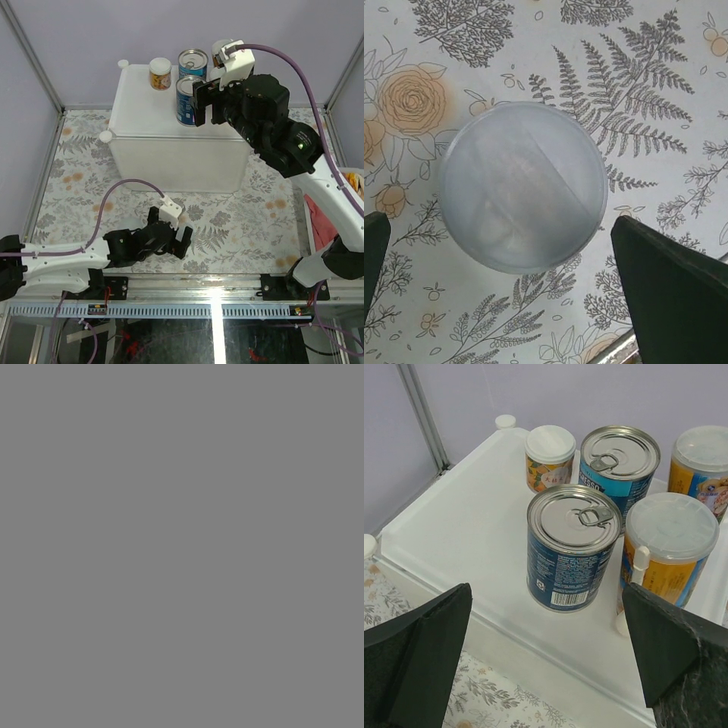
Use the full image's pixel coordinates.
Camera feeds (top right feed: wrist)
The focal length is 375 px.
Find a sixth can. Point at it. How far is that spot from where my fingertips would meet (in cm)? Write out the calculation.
Where the fingertips would meet: pixel (496, 224), depth ≈ 14.9 cm
Sixth can: pixel (521, 185), depth ≈ 14.6 cm
Ahead = object depth − fingertip depth = 14.6 − 14.9 = -0.3 cm
Right of the fingertips ≈ 1.0 cm
Down from the fingertips ≈ -1.6 cm
Distance = √(ahead² + right² + down²) = √((-0.3)² + 1.0² + (-1.6)²) = 1.9 cm
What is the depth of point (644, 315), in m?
0.12
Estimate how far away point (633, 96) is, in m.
0.23
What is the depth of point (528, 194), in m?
0.15
